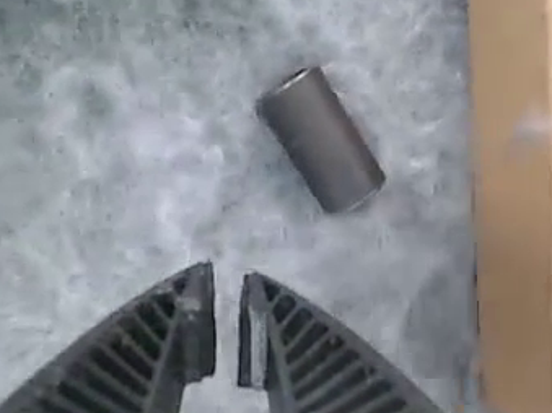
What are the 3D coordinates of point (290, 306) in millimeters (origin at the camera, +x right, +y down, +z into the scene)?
(2, 16, 118)

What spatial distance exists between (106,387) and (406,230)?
0.355 feet

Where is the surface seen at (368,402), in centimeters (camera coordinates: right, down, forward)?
(1.2, 2.6, 9.7)

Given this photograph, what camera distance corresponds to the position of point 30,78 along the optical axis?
6.43 inches

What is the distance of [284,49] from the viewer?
0.586 ft

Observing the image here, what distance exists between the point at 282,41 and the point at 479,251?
0.074 meters

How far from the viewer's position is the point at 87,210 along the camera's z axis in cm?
16.8

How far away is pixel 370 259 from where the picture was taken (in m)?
0.187

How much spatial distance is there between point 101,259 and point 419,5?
102 millimetres

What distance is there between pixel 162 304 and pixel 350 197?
6.7 cm

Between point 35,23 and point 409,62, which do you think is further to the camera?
point 409,62

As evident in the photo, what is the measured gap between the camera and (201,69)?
17.3 centimetres

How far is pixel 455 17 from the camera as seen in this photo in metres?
0.191

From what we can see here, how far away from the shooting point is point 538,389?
0.172 meters

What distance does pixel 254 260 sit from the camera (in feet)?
0.587

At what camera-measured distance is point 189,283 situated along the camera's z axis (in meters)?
0.119

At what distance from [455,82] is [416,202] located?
0.110 ft

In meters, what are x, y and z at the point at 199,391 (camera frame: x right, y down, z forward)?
(-0.018, 0.044, 0.178)

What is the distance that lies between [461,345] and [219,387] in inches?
2.57

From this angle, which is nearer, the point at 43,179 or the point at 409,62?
the point at 43,179
